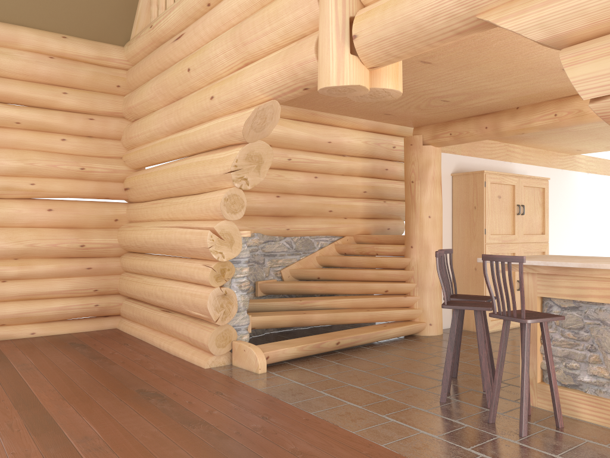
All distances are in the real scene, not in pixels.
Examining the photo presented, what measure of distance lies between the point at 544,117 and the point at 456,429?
13.0 feet

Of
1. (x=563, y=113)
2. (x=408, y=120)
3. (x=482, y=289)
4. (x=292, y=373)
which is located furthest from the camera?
(x=482, y=289)

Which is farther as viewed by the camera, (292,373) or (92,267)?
(92,267)

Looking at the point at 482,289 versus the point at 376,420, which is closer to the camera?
the point at 376,420

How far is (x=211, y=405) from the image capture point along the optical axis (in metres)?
4.56

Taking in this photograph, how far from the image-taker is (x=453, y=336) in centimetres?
464

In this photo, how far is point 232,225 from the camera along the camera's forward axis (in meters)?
5.91

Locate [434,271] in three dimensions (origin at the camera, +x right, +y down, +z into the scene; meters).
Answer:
(1.89, 0.61, 7.69)

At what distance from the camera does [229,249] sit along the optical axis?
19.3ft

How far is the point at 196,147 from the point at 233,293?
178 centimetres

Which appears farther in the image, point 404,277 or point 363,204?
point 363,204

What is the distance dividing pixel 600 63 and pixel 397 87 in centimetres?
198

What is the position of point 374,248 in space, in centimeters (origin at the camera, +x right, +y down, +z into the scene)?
(107, 31, 815)

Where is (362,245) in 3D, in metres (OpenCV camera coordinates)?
(0.90, 0.27, 8.25)

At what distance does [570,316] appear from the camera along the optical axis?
433cm

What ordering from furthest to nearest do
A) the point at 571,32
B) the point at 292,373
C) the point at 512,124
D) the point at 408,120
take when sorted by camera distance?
the point at 408,120 → the point at 512,124 → the point at 292,373 → the point at 571,32

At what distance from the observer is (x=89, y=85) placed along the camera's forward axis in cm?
793

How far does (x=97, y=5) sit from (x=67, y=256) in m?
3.71

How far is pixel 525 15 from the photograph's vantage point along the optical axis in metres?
2.84

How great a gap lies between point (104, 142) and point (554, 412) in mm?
6979

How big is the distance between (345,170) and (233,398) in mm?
4738

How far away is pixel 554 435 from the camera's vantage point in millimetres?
3881

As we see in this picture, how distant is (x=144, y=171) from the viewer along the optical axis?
7.68 m
